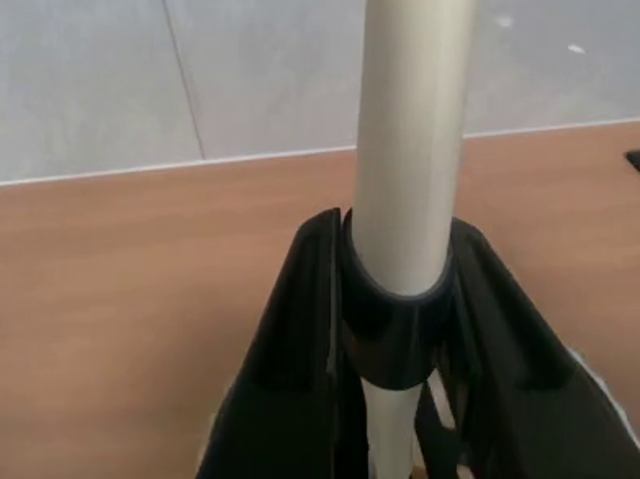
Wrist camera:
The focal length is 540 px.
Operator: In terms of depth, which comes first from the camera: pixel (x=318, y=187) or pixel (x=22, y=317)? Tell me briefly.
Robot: Pixel (x=22, y=317) sits closer.
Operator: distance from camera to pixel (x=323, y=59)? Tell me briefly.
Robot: Approximately 23.5 inches.
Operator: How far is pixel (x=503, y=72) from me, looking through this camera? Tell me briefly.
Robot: I'd say 24.6 inches.
